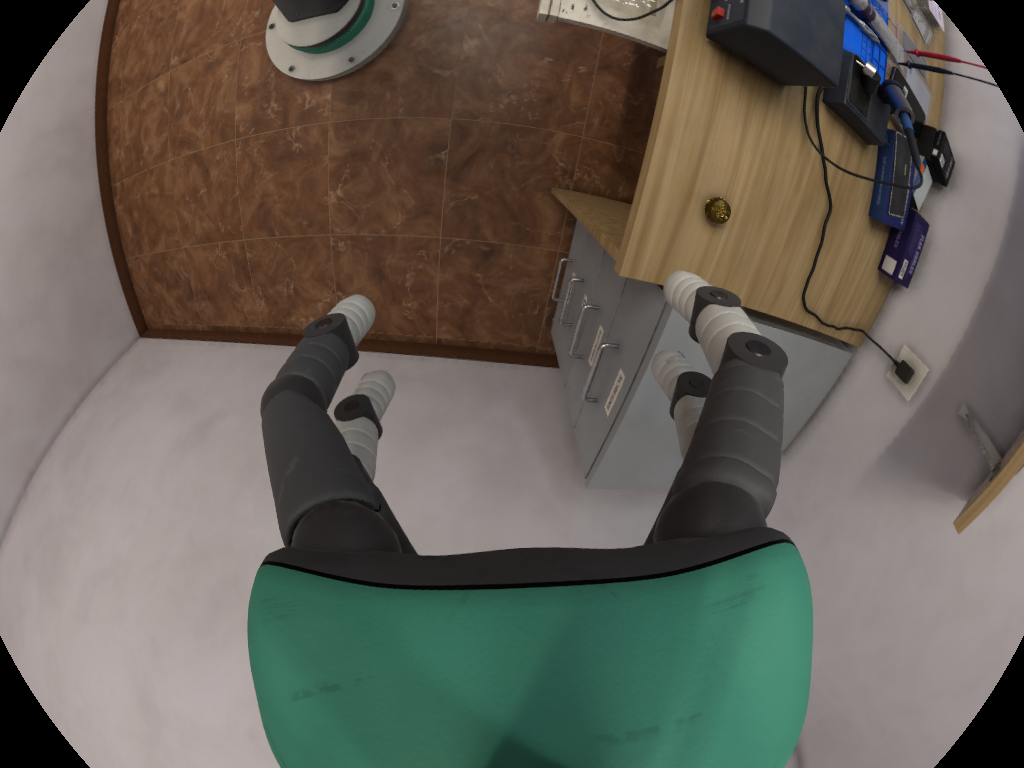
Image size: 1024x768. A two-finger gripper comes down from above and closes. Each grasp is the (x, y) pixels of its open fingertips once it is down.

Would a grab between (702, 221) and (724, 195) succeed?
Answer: Yes

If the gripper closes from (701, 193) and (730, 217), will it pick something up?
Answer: Yes

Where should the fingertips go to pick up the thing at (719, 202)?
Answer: [[707, 227], [721, 190]]

